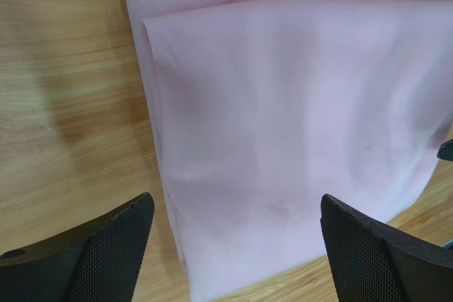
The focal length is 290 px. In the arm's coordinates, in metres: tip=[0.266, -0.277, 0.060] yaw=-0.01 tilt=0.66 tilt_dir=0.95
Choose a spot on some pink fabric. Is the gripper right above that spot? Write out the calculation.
Pink fabric: at (306, 90)
Spot straight below the gripper: (219, 183)
Error right in the picture ≈ 0.056 m
Error up in the picture ≈ 0.052 m
Picture right, in the arm's axes = (cos(yaw), sin(yaw)) = (cos(-0.01), sin(-0.01)) = (1.000, -0.010)
Picture up, in the arm's axes = (-sin(yaw), cos(yaw)) = (0.010, 1.000)
Move = error right * picture right + error up * picture up = 0.056 * (1.000, -0.010) + 0.052 * (0.010, 1.000) = (0.057, 0.051) m
Goal = tip + move = (0.266, -0.277) + (0.057, 0.051) = (0.323, -0.226) m
Distance to move = sqrt(0.057^2 + 0.051^2) = 0.076 m
Lined up (within 0.02 m)? 0.076 >= 0.02, so no
